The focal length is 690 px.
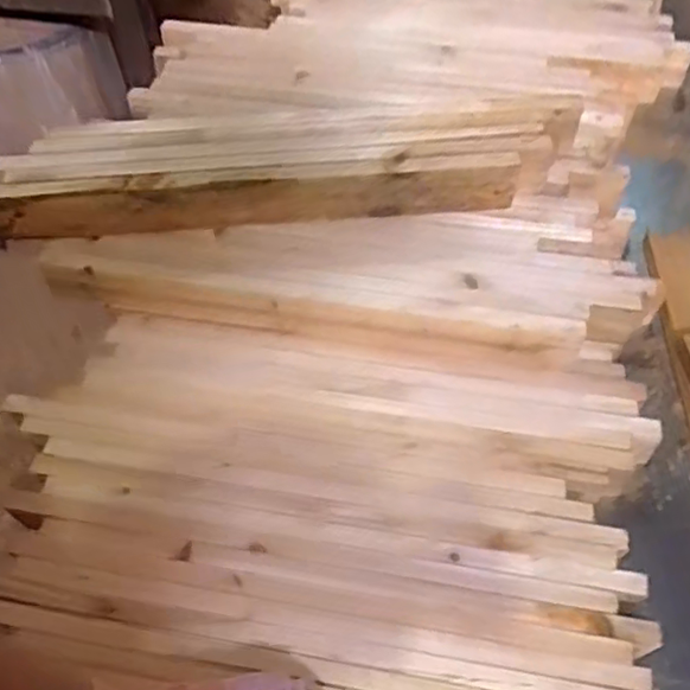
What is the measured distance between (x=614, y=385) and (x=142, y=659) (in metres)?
0.468

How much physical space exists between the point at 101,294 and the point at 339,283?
0.238 m

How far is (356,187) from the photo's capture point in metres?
0.673

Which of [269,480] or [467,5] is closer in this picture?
[269,480]

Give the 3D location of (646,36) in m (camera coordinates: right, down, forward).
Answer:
(0.391, -0.387, 0.987)

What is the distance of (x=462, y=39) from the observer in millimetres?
994

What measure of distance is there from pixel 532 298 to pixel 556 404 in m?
0.097

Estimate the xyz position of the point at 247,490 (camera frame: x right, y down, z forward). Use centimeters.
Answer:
(-8.4, 12.5, 57.6)

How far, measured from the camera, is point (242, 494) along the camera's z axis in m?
0.572

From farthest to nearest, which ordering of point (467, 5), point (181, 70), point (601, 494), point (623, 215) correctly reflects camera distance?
point (467, 5), point (181, 70), point (623, 215), point (601, 494)

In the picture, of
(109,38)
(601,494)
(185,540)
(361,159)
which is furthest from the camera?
(109,38)

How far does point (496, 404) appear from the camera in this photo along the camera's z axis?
619 millimetres

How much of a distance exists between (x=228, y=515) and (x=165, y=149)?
0.354m

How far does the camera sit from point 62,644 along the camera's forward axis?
0.501m

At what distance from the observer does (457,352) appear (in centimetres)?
64.4

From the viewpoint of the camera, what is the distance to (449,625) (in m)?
0.497

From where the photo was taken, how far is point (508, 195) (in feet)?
2.270

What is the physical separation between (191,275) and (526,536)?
15.18 inches

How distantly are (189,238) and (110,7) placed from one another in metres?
0.955

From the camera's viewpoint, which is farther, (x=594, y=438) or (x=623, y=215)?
(x=623, y=215)

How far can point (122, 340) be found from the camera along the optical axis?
0.682m

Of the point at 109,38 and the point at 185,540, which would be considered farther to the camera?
the point at 109,38

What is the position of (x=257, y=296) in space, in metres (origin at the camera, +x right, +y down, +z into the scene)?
(-0.081, -0.039, 0.663)
